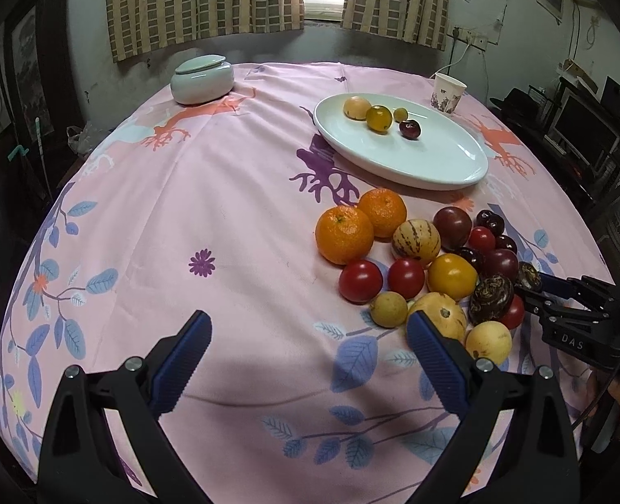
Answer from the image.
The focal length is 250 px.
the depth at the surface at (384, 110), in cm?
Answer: It's about 30.7cm away.
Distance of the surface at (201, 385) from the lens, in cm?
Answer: It's about 14.0cm away.
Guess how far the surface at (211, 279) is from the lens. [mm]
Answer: Maybe 189mm.
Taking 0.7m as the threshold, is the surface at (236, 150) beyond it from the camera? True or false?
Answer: False
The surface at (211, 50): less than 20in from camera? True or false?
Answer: False
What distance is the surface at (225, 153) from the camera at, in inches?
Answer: Its depth is about 11.4in.
